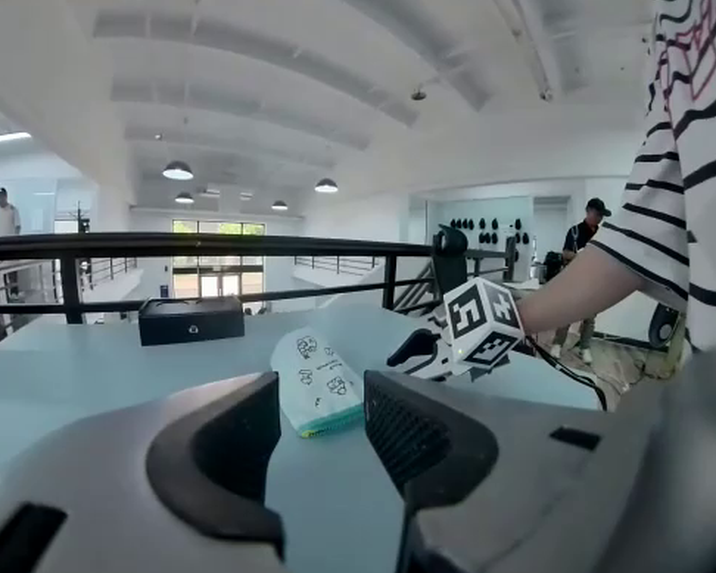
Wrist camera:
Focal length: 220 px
[request] Is the surface at (186, 292) nearer than 30 feet to the camera or not?
[A] Yes
[B] No
[reply] [A]
[request] Which object has the greater depth, the surface at (133, 146) or the surface at (513, 354)?
[A] the surface at (133, 146)
[B] the surface at (513, 354)
[reply] [A]
[request] Depth reading at the surface at (377, 62)?
[A] 4.0 feet
[B] 2.0 feet
[C] 7.9 feet
[reply] [C]
[request] Between the surface at (196, 327) and the surface at (523, 180), which is nearer the lens?
[A] the surface at (523, 180)
[B] the surface at (196, 327)
[reply] [B]
[request] How far away from the viewer does the surface at (249, 227) sit?
[A] 19.4 feet
[B] 63.6 feet
[C] 35.1 feet
[D] 10.7 feet
[reply] [A]
[request] How far would I have to move to get from the surface at (377, 62) to the surface at (186, 292) in a straight line?
[A] 41.8 feet
[B] 77.4 feet
[C] 143.2 feet
[D] 22.6 feet
[reply] [D]
